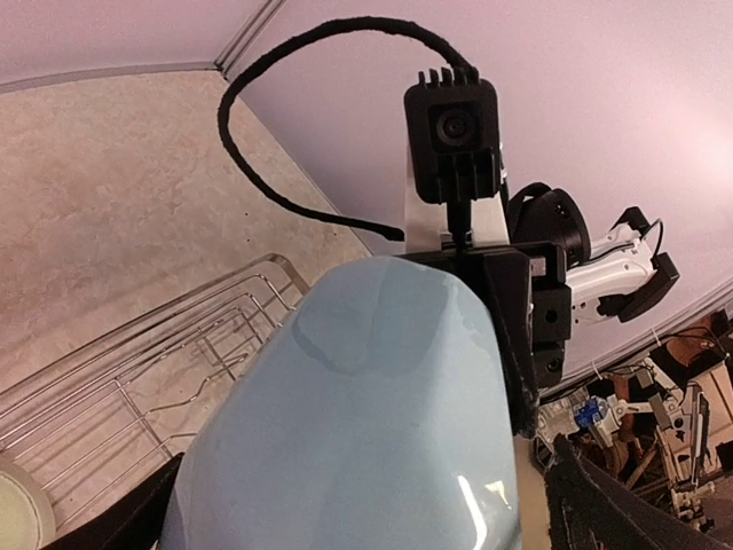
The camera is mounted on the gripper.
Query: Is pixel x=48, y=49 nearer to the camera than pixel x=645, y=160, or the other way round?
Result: pixel x=48, y=49
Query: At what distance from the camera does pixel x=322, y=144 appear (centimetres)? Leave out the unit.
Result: 78.4
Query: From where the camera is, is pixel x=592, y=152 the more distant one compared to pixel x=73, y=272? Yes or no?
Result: Yes.
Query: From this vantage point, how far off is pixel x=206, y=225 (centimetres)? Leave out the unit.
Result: 49.9
